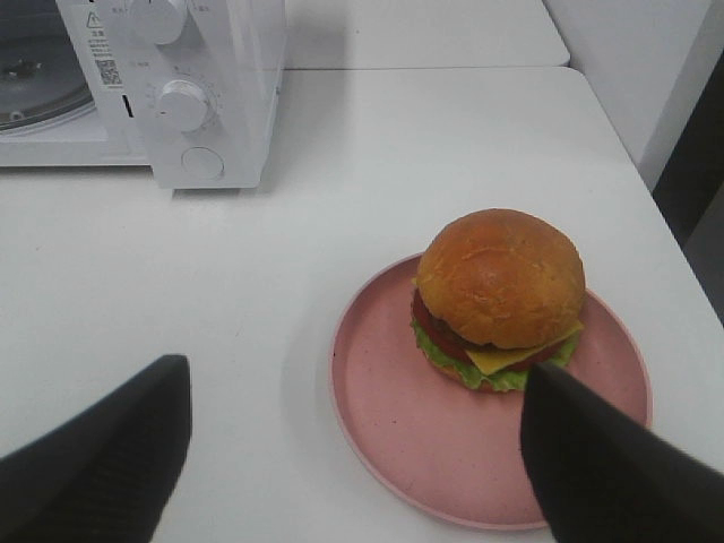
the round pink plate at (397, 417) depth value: 37 centimetres
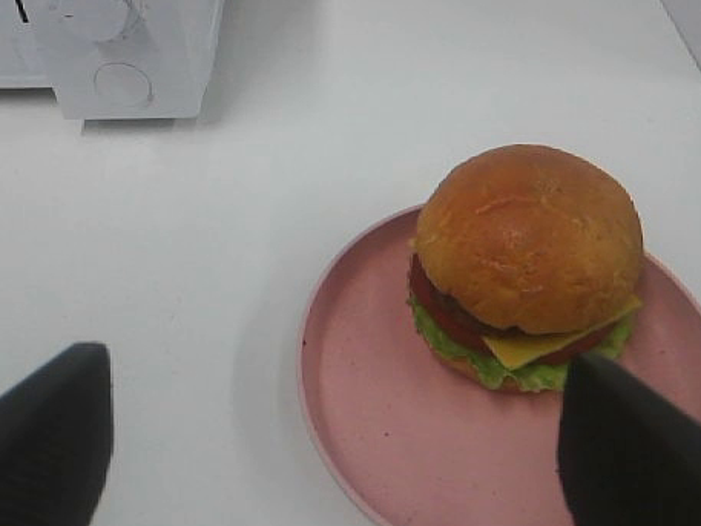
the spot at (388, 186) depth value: 48 centimetres
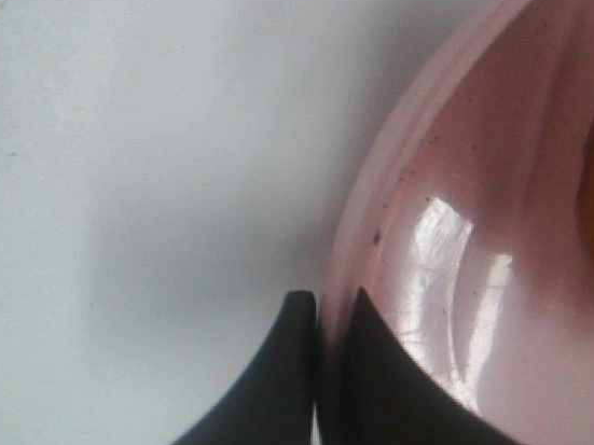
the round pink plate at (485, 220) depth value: 14 centimetres
